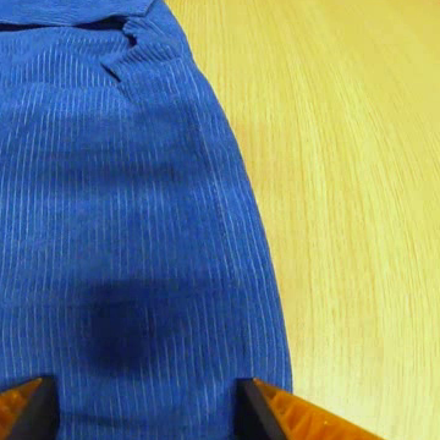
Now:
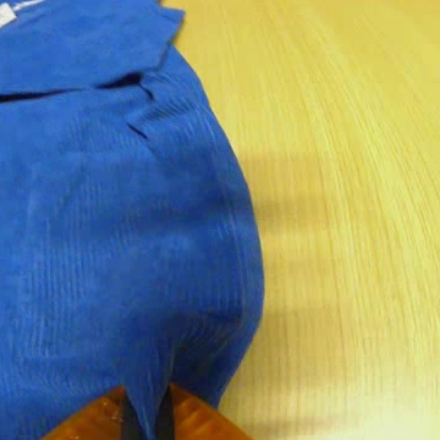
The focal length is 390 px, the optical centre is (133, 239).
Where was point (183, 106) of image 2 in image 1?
[166, 54]
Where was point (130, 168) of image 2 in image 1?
[96, 105]
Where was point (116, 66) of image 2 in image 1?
[100, 8]
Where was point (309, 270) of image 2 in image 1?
[282, 231]
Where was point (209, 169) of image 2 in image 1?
[190, 121]
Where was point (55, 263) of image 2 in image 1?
[5, 192]
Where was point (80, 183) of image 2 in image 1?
[43, 113]
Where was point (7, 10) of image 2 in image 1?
out of view
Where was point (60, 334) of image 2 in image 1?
[1, 270]
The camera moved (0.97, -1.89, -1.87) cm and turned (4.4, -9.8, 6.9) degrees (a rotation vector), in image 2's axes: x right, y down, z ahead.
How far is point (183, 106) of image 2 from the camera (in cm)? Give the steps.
Same point in image 1: (166, 54)
Lens distortion: too large to triangulate
Estimated depth ≈ 22.8 cm
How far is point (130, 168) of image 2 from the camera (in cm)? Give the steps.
Same point in image 1: (96, 105)
Lens distortion: too large to triangulate
Estimated depth ≈ 21.6 cm
